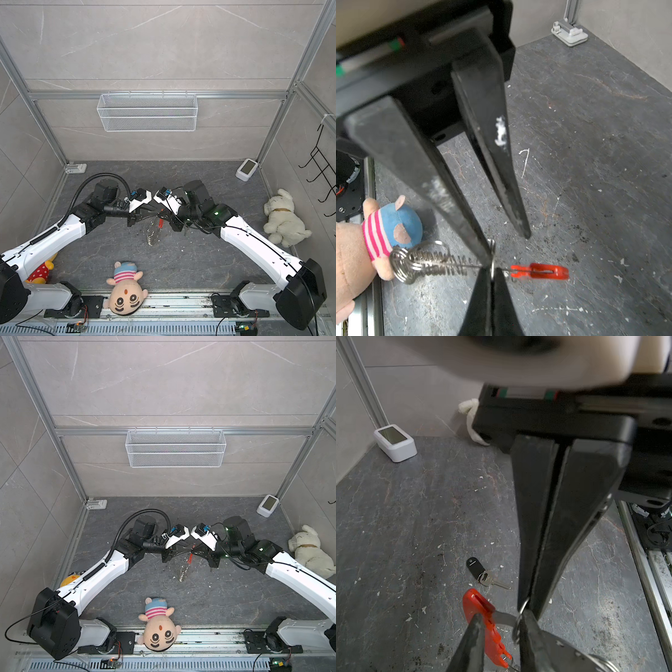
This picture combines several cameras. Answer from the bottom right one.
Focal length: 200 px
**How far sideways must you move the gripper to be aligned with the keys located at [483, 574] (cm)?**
2.9 cm left, roughly.

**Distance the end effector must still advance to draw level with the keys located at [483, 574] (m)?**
The keys located at [483, 574]: 0.215 m.

